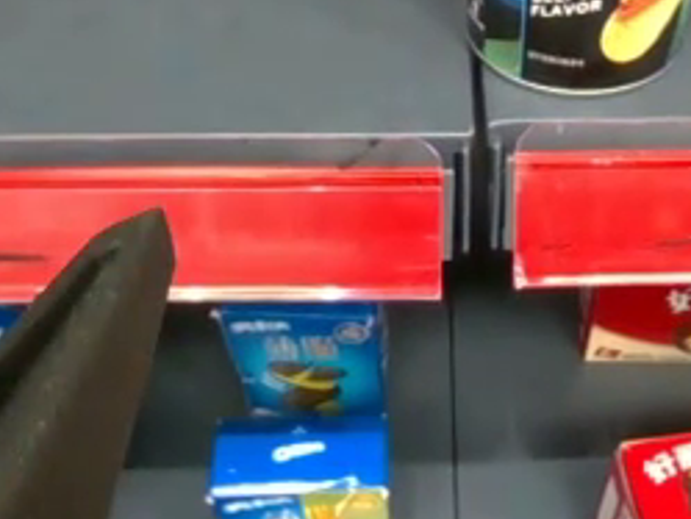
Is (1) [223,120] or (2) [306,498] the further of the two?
(2) [306,498]

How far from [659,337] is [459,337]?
13.3 centimetres

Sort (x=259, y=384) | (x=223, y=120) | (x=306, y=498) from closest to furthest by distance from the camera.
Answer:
(x=223, y=120) < (x=306, y=498) < (x=259, y=384)

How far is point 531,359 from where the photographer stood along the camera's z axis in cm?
59.6

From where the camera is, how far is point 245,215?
257 mm

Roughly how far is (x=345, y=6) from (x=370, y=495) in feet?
0.859

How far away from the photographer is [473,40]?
0.880 feet

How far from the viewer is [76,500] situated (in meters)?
0.095

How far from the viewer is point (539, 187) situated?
24.1 centimetres

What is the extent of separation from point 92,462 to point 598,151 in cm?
17.7

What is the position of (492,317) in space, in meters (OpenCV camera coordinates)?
(0.103, 0.040, 0.619)

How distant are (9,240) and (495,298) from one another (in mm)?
418

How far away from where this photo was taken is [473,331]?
0.614 m

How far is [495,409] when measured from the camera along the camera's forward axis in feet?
1.896

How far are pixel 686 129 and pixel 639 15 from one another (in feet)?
0.112

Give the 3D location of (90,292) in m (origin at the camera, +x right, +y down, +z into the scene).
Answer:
(-0.028, 0.004, 0.107)

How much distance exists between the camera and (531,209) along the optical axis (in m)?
0.244

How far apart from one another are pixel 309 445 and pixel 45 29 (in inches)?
10.00

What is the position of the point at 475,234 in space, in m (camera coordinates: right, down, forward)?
(0.038, -0.007, 0.259)

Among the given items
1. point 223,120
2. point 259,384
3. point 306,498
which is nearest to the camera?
point 223,120

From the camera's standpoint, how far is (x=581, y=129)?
0.240 metres
